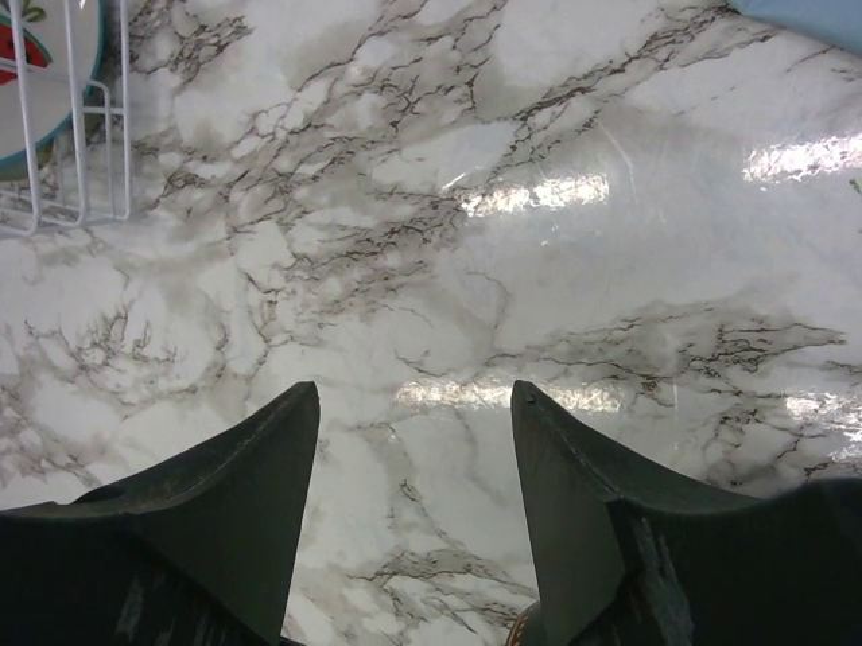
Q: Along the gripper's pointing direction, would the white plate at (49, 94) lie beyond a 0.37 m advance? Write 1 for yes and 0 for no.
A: 0
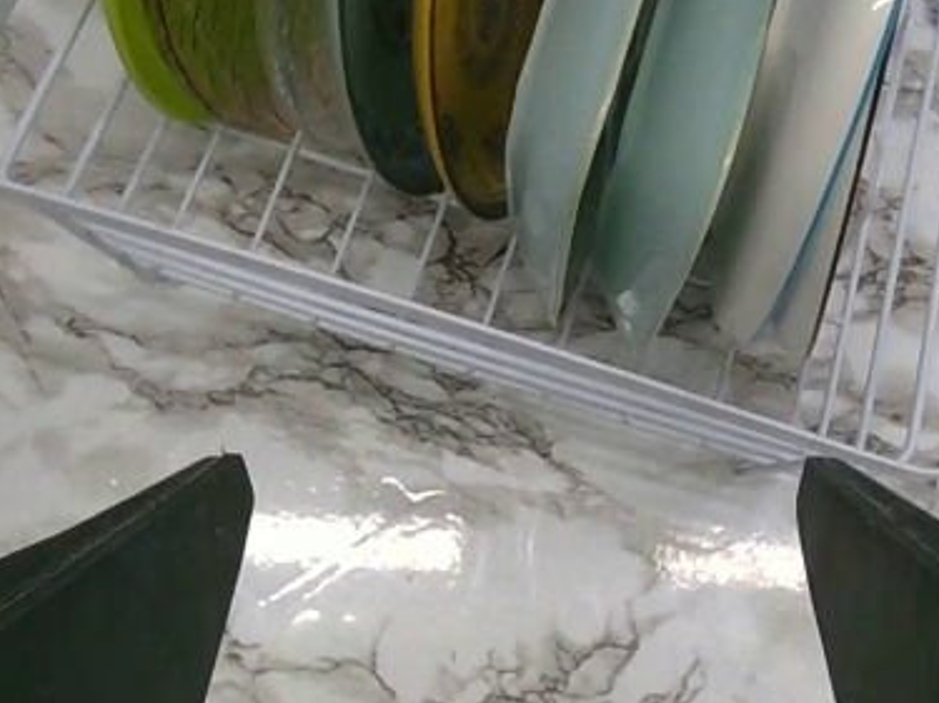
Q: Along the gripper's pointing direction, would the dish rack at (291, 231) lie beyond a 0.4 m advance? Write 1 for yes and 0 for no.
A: 0
